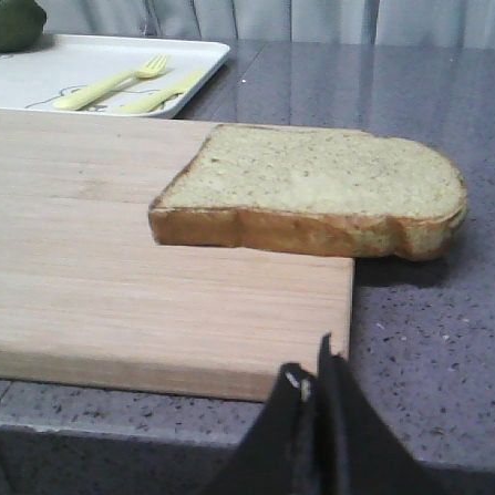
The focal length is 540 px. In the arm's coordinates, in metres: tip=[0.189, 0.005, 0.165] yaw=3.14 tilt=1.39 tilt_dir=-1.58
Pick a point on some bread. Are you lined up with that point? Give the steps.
Bread: at (308, 188)
Spot straight below the gripper: below the image
Offset right in the image ≈ -0.002 m
Offset up in the image ≈ 0.159 m
Image right, in the arm's axes = (cos(yaw), sin(yaw)) = (cos(3.14), sin(3.14)) = (-1.000, 0.002)
Image up, in the arm's axes = (-sin(yaw), cos(yaw)) = (-0.002, -1.000)
Move = offset right × image right + offset up × image up = -0.002 × (-1.000, 0.002) + 0.159 × (-0.002, -1.000) = (0.002, -0.159) m
New position = tip + move = (0.189, 0.005) + (0.002, -0.159) = (0.191, -0.154) m
Distance to move = √(0.002² + (-0.159)²) = 0.159 m
Lined up (within 0.02 m)? 0.159 ≥ 0.02, so no
